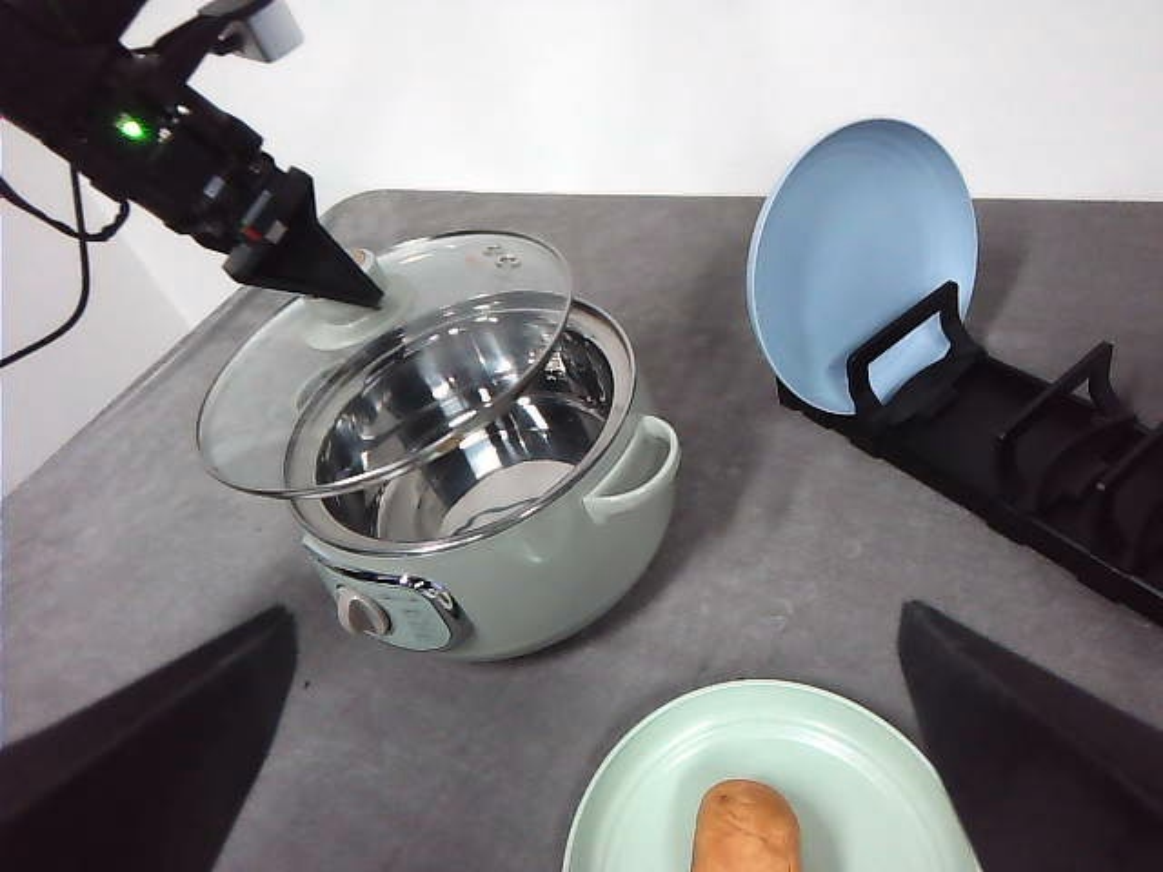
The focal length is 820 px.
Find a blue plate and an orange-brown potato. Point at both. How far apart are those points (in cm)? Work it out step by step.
Blue plate: pixel (864, 253), depth ~ 59.1 cm
Orange-brown potato: pixel (745, 829), depth ~ 38.6 cm
Difference in the image plane ~ 33.7 cm
Depth difference = 59.1 - 38.6 = 20.5 cm
Distance = sqrt(difference in the image plane**2 + depth difference**2) = sqrt(33.7**2 + 20.5**2) = 39.4 cm
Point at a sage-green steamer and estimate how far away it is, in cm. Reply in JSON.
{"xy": [493, 471], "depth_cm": 63.1}
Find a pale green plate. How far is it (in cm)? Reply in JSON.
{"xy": [800, 734], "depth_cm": 45.2}
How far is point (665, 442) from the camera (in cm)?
48.9
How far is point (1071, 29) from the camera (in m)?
0.647
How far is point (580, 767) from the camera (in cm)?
48.1
